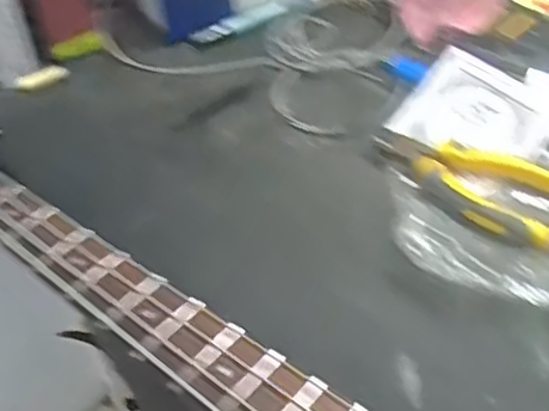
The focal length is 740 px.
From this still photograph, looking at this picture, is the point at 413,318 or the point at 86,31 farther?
the point at 86,31

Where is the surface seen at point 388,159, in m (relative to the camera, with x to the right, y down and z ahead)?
(0.087, -0.036, 0.572)

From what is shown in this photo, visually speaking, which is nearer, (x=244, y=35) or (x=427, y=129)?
(x=427, y=129)

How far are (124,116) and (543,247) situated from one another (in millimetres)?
384

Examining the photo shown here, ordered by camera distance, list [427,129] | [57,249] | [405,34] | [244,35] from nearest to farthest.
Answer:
[57,249] < [427,129] < [405,34] < [244,35]

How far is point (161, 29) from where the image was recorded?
75.5cm

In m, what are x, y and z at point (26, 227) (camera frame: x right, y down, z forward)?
(-0.168, 0.015, 0.505)

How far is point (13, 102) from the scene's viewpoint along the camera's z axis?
2.333 feet

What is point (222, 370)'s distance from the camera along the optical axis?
403mm

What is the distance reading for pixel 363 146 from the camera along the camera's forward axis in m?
0.572

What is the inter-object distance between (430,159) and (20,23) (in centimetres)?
41.8

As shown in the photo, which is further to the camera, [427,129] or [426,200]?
[427,129]

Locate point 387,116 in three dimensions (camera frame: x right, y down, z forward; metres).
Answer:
(0.093, -0.074, 0.614)

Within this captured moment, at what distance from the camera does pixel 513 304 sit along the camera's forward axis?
18.43 inches

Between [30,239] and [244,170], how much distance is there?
186mm

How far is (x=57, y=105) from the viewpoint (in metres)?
0.714

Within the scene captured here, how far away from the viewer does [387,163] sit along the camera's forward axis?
1.874 ft

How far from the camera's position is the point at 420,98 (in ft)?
1.970

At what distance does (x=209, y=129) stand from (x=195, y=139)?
16 millimetres

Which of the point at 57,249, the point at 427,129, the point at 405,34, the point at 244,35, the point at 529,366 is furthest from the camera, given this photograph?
the point at 244,35

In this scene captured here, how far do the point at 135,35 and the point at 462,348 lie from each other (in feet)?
1.528

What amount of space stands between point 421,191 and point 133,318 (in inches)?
9.02

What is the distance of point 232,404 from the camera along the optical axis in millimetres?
388
